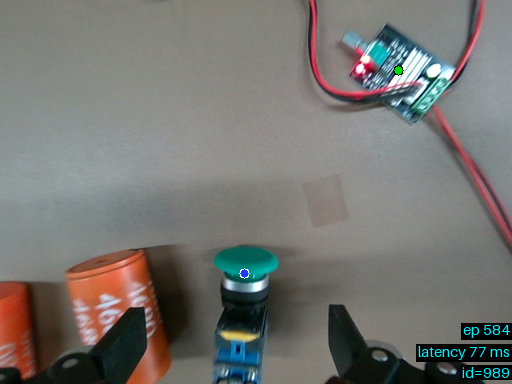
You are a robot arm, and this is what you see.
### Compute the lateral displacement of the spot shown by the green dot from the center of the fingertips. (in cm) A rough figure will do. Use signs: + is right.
9

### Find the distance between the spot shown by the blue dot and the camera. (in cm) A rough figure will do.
18

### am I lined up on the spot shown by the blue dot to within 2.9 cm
Yes

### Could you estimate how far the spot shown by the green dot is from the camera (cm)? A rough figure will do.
18

